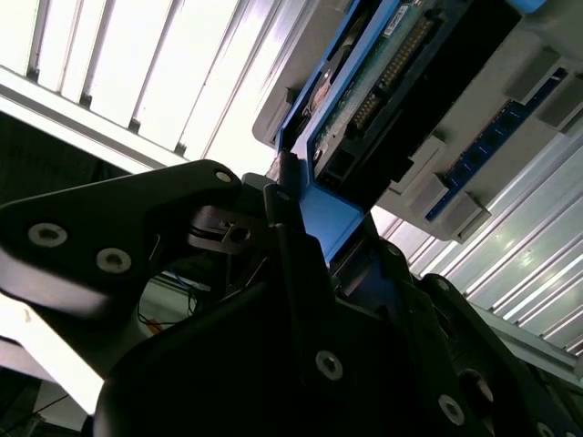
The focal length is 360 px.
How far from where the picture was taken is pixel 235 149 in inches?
11.74

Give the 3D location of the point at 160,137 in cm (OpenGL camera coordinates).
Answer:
(-10.6, 6.4, -29.5)

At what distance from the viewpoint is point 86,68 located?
0.27 m

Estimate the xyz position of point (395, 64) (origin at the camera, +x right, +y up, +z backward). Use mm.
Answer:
(32, 46, -108)

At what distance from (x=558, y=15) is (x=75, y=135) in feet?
1.04

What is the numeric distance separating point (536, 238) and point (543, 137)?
10.7 cm

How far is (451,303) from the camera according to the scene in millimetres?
110

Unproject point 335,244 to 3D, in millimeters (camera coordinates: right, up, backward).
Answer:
(17, -11, -135)

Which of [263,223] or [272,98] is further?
[272,98]

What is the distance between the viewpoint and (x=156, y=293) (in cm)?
131.9

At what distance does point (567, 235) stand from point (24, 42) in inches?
18.93

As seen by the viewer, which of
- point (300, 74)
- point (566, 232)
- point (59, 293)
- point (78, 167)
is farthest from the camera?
point (78, 167)

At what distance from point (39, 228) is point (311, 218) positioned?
0.08 metres

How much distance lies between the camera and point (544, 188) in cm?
30.9

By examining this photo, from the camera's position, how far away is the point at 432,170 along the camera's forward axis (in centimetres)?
29.3

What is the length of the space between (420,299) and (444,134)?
21.8 centimetres

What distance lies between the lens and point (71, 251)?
6.6cm

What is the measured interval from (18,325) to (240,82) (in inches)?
9.26

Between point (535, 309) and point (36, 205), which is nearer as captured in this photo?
point (36, 205)

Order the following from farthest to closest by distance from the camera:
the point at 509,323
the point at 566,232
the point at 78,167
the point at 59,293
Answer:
the point at 78,167 > the point at 509,323 > the point at 566,232 > the point at 59,293

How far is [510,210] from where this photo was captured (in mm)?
321

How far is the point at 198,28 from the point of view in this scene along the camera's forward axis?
0.25 meters

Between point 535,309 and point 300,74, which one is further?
point 535,309
